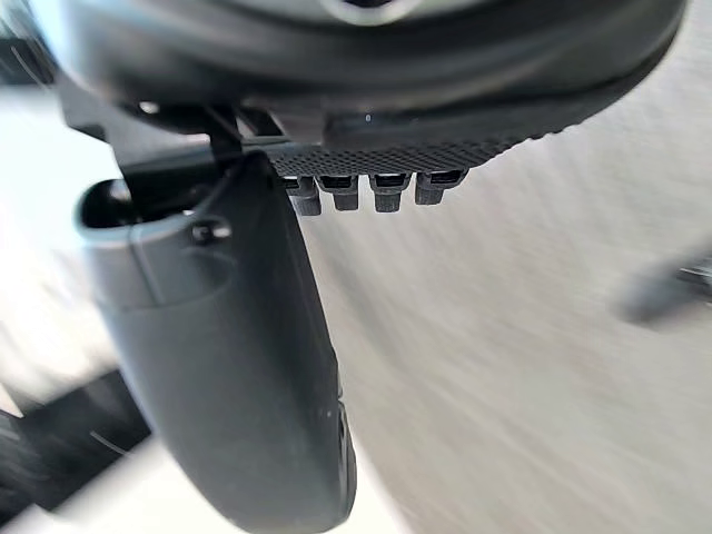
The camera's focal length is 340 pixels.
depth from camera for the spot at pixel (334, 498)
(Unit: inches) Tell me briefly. Seen from the camera, the spot at pixel (334, 498) lies at a depth of 3 inches.
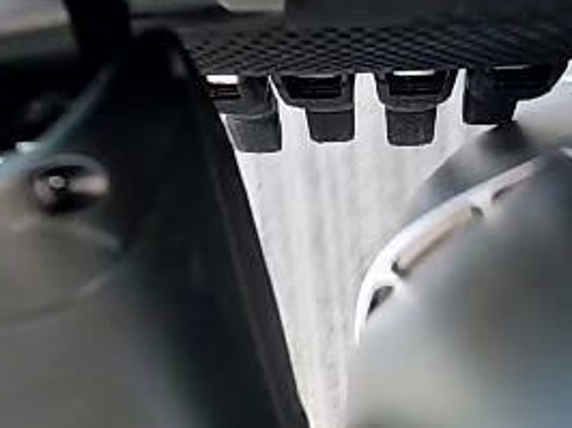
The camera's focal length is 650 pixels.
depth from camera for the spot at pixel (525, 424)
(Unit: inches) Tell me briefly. Seen from the camera, the spot at pixel (525, 424) lies at a depth of 3 inches.
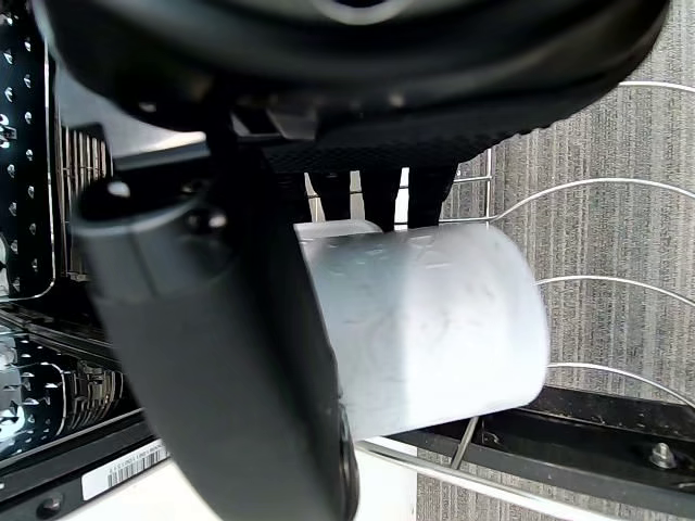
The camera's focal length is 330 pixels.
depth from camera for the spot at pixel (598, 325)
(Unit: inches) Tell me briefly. Seen from the camera, the spot at pixel (598, 325) lies at a depth of 21 inches.
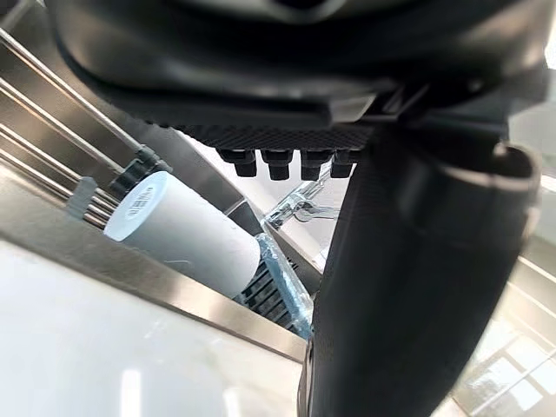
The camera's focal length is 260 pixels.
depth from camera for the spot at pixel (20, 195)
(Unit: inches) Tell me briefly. Seen from the camera, the spot at pixel (20, 195) lies at a depth of 5 inches.
